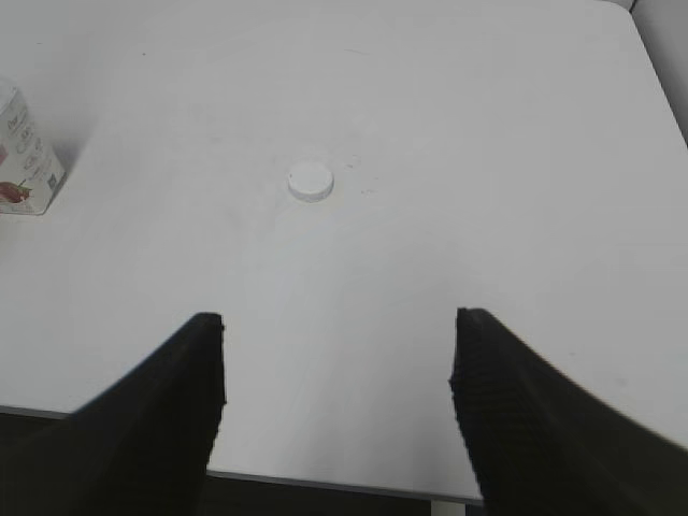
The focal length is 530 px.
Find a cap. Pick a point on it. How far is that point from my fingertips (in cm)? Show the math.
Where the fingertips would meet: at (341, 349), depth: about 12.1 cm
Cap: at (310, 181), depth: about 46.2 cm
Forward = object depth - fingertip depth = 46.2 - 12.1 = 34.1 cm
Right of the fingertips: about -3.1 cm
Down from the fingertips: about -7.6 cm
Distance = sqrt(forward^2 + right^2 + down^2) = sqrt(34.1^2 + (-3.1)^2 + (-7.6)^2) = 35.1 cm
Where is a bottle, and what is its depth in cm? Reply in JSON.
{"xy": [24, 154], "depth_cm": 39.4}
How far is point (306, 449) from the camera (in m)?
0.334
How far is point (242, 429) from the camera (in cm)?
34.0
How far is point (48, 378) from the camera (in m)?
0.355
